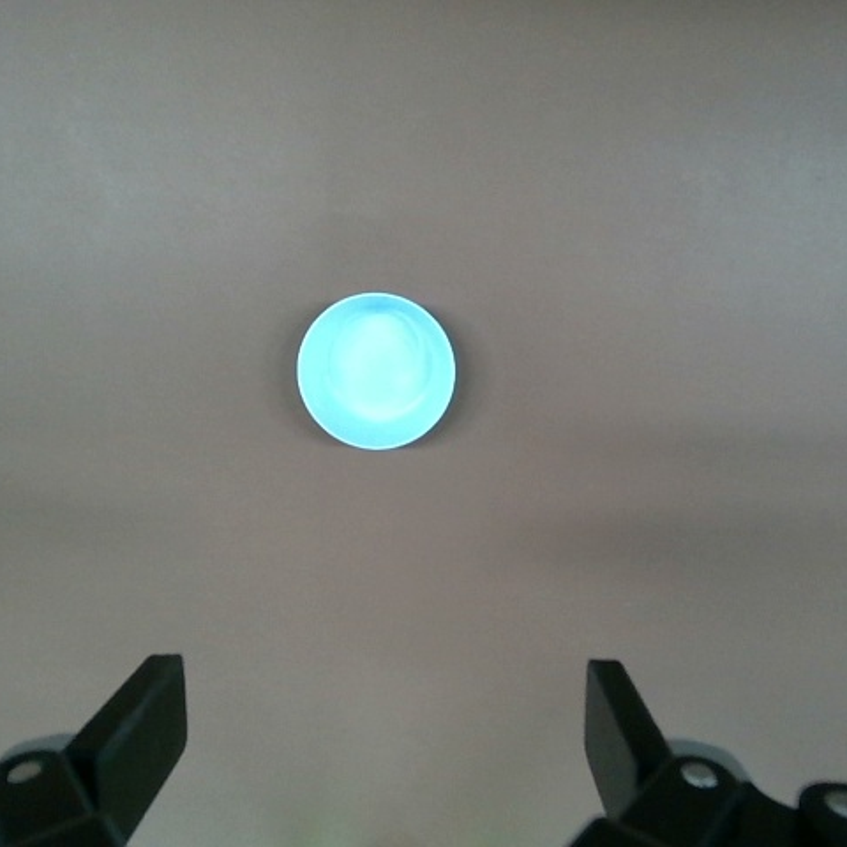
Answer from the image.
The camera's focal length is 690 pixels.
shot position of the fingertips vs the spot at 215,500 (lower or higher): Lower
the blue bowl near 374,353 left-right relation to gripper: Left
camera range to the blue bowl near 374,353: 56 centimetres
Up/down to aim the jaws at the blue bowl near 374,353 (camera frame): Up
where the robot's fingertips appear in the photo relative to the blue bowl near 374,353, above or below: Below
